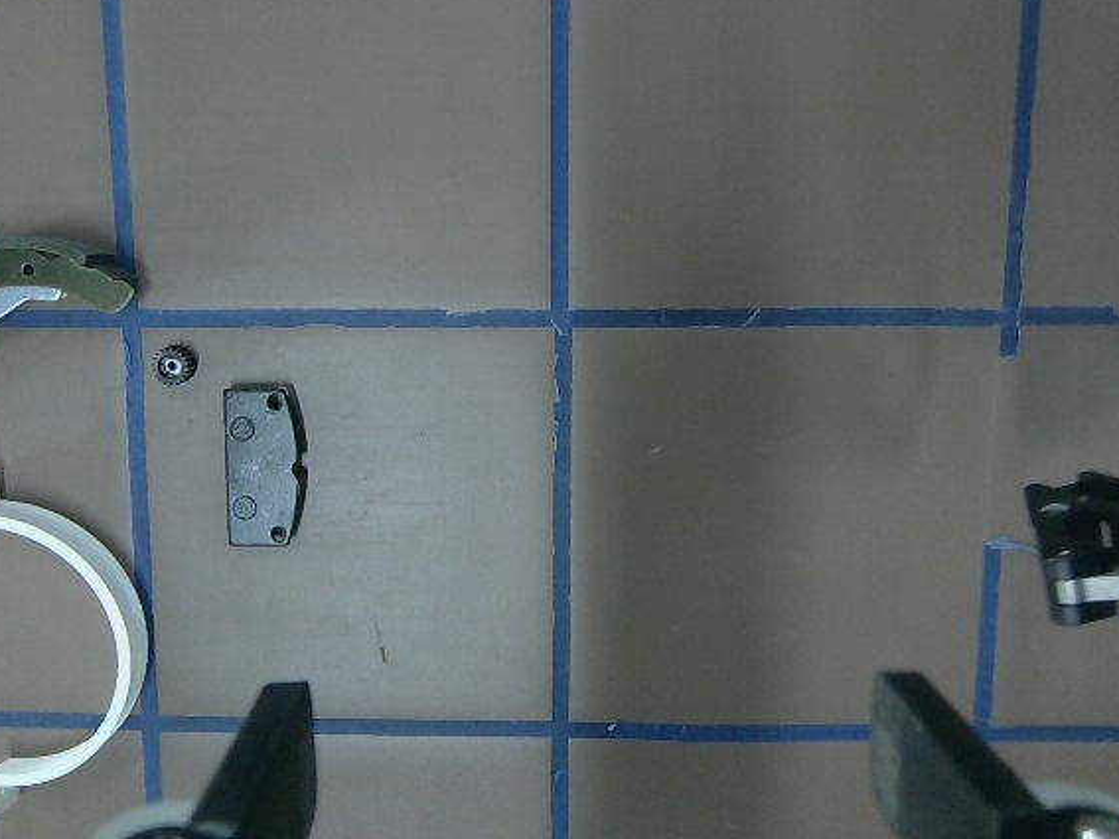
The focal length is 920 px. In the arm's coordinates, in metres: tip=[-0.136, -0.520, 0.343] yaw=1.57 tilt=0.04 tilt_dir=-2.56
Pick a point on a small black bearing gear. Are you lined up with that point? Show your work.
Small black bearing gear: at (178, 360)
Spot straight below the gripper: (557, 423)
Error right in the image ≈ -0.209 m
Error up in the image ≈ 0.040 m
Image right, in the arm's axes = (cos(yaw), sin(yaw)) = (cos(1.57), sin(1.57)) = (0.001, 1.000)
Image up, in the arm's axes = (-sin(yaw), cos(yaw)) = (-1.000, 0.001)
Move = error right × image right + error up × image up = -0.209 × (0.001, 1.000) + 0.040 × (-1.000, 0.001) = (-0.040, -0.209) m
Target = tip + move = (-0.136, -0.520) + (-0.040, -0.209) = (-0.176, -0.729) m
Distance to move = √((-0.040)² + (-0.209)²) = 0.213 m
Lined up (within 0.02 m)? 0.213 ≥ 0.02, so no
